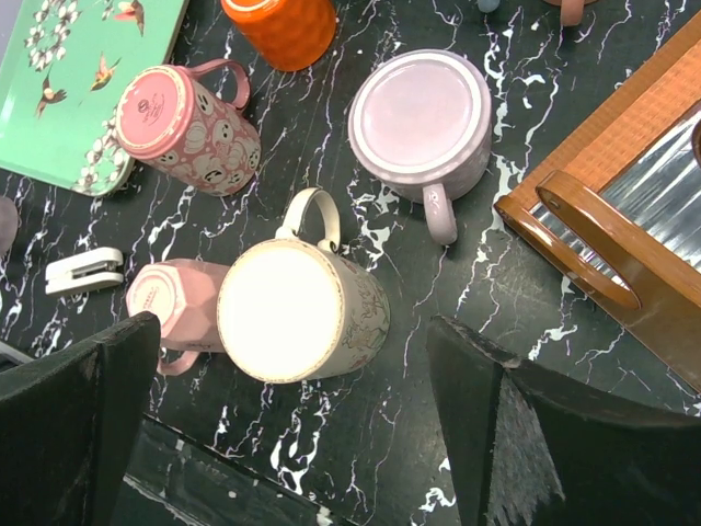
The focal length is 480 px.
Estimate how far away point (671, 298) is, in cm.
19.7
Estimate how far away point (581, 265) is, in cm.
31.7
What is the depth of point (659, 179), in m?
0.21
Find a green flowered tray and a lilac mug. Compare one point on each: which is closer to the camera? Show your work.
Green flowered tray: at (87, 43), depth ≈ 62.4 cm
Lilac mug: at (422, 103), depth ≈ 33.6 cm
Comparison: 33.6 < 62.4
Closer to the camera: lilac mug
